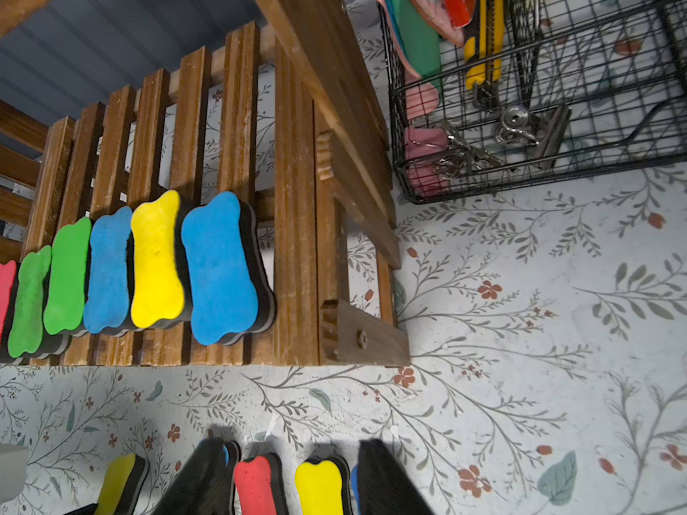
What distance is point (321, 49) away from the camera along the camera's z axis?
6.30 inches

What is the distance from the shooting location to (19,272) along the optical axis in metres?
0.218

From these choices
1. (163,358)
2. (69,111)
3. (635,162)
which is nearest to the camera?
(163,358)

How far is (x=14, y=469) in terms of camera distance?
0.647ft

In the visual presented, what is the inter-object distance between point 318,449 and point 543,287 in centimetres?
21.5

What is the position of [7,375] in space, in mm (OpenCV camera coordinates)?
(-510, 168, 445)

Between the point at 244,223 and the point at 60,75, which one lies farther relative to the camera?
the point at 60,75

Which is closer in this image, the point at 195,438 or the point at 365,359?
the point at 365,359

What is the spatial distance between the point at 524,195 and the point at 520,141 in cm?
4.1

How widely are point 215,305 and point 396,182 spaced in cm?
22.4

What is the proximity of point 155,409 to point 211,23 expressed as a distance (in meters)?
0.452

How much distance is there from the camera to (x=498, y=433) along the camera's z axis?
260mm

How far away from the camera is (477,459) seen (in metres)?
0.259

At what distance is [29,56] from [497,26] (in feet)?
1.937

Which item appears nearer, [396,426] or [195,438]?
[396,426]

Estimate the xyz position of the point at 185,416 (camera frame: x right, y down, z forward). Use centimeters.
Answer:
(-16.8, 15.7, 33.8)

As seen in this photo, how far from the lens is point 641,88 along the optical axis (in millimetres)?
291

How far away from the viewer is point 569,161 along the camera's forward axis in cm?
29.2

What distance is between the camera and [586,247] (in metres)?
0.276

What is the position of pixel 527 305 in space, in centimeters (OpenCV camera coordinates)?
(13.3, 3.4, 27.6)

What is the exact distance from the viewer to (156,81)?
0.822 feet

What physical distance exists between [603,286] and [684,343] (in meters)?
0.049

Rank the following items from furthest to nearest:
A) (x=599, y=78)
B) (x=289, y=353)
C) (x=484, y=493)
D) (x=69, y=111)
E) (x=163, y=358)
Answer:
(x=69, y=111) > (x=599, y=78) > (x=484, y=493) > (x=163, y=358) > (x=289, y=353)
